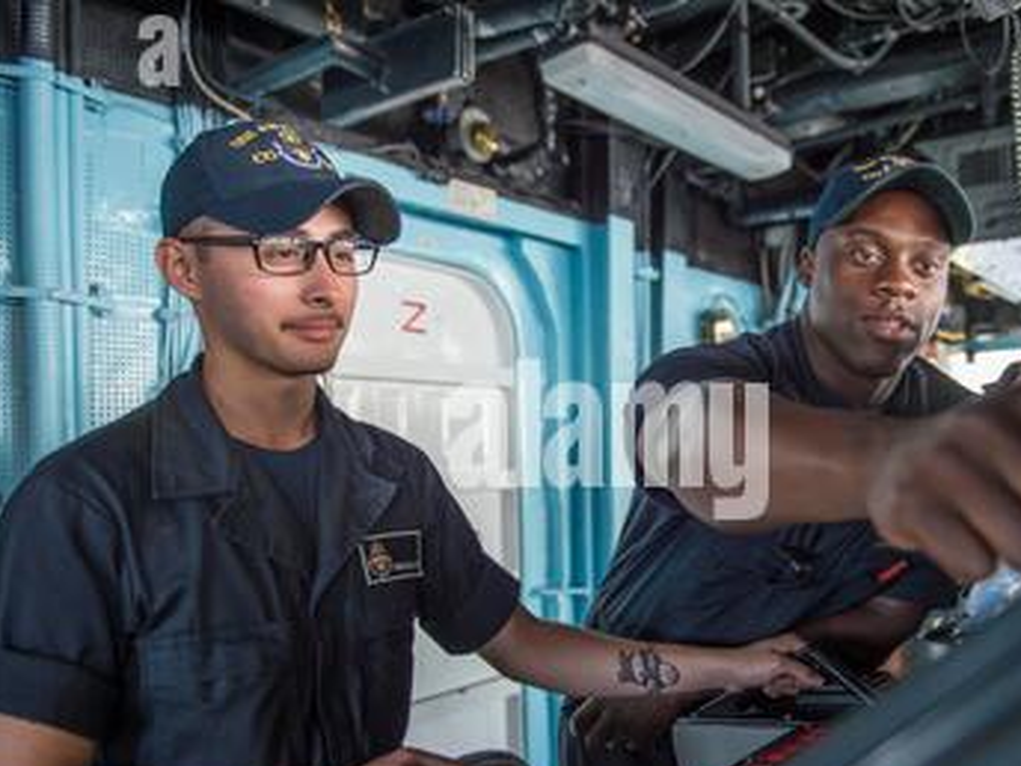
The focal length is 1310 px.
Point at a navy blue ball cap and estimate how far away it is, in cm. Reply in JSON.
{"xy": [268, 185], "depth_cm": 117.5}
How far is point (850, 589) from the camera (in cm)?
134.5
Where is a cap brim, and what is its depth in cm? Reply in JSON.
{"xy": [310, 203], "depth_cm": 118.0}
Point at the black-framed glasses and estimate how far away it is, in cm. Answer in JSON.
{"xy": [301, 250], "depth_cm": 120.2}
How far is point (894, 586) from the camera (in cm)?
134.3
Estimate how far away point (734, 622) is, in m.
1.360
